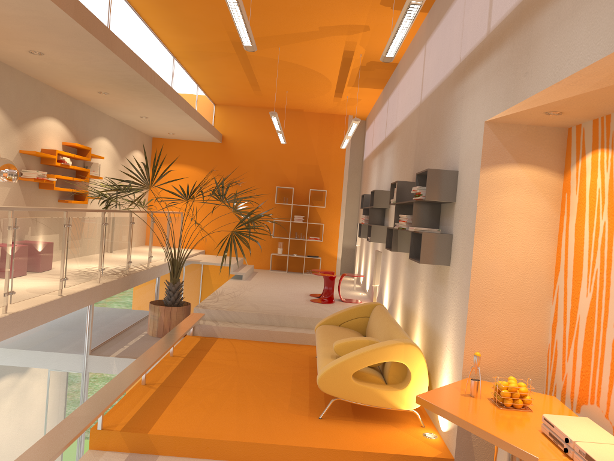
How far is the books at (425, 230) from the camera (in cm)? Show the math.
Edges: (412, 229), (440, 231)
Physical size ≈ 24.4 cm
Apparent size = √((440 − 412)² + (231 − 229)²) = 28 px
Focal length ≈ 530 px
Depth = focal length × physical size / apparent size = 530 × 24.4 / 28 = 461.9 cm
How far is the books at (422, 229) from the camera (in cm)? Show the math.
Edges: (408, 228), (440, 231)
Physical size ≈ 28.0 cm
Apparent size = √((440 − 408)² + (231 − 228)²) = 32 px
Depth = focal length × physical size / apparent size = 530 × 28.0 / 32 = 463.8 cm
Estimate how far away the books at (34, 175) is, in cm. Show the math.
Edges: (21, 175), (46, 175)
Physical size ≈ 34.3 cm
Apparent size = 46 − 21 = 25 px
Depth = focal length × physical size / apparent size = 530 × 34.3 / 25 = 727.2 cm
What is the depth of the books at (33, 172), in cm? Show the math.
Edges: (20, 172), (47, 173)
Physical size ≈ 35.7 cm
Apparent size = √((47 − 20)² + (173 − 172)²) = 27 px
Depth = focal length × physical size / apparent size = 530 × 35.7 / 27 = 700.8 cm
